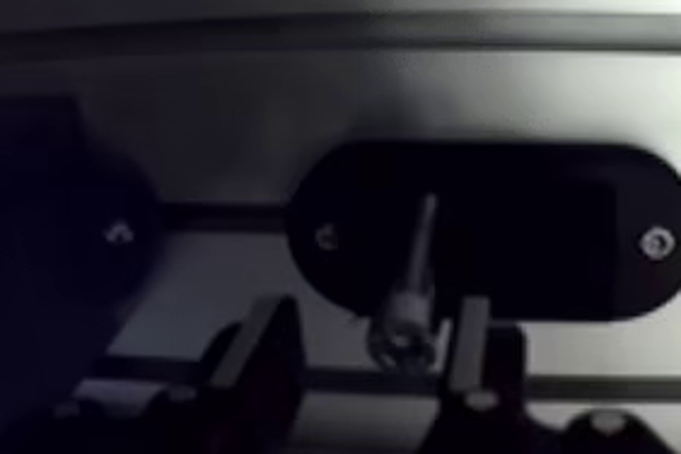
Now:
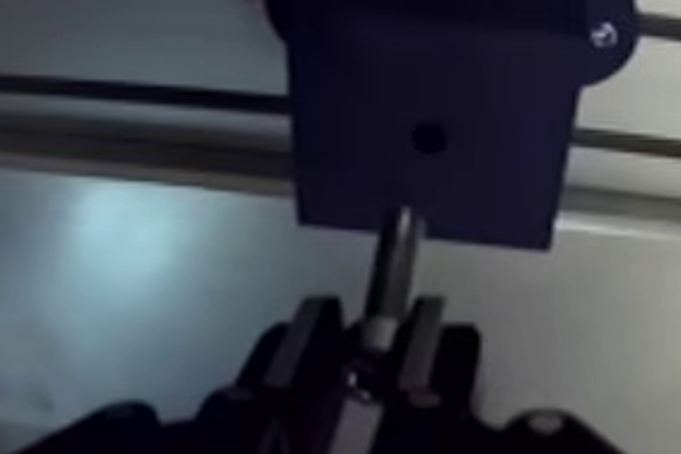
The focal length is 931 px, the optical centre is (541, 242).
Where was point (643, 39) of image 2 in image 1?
[178, 237]
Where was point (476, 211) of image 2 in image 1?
out of view
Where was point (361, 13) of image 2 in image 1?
out of view
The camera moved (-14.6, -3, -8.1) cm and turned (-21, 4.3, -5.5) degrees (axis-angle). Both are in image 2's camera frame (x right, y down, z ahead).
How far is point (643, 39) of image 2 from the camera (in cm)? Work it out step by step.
In image 1: (178, 237)
Lens distortion: too large to triangulate
Depth ≈ 29.7 cm
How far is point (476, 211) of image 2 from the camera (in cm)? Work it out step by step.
In image 1: out of view, so can't triangulate
Depth ≈ 25.8 cm
